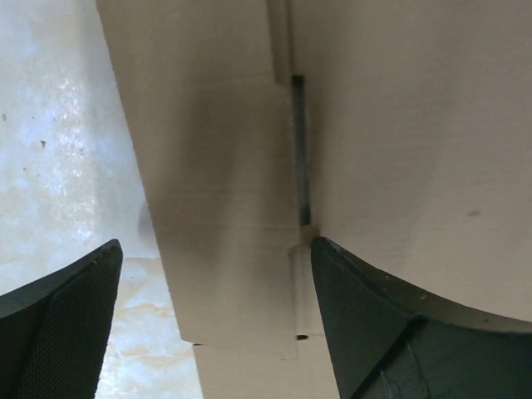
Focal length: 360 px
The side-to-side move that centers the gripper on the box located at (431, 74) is 0.076 m right.
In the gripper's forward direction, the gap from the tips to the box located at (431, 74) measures 0.035 m.
